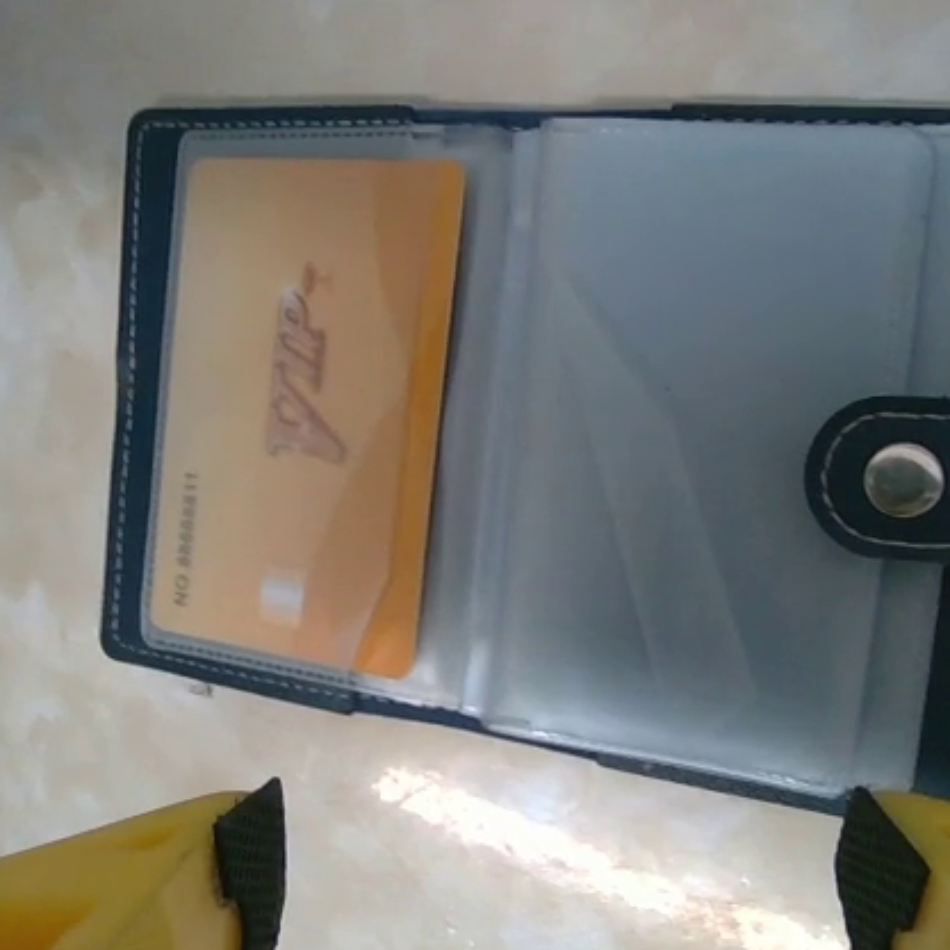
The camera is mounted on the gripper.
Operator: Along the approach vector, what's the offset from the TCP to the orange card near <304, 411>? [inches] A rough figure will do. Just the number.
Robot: 3
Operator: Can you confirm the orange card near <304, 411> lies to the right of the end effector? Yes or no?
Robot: No.
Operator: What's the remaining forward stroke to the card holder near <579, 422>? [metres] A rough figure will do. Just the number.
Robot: 0.06
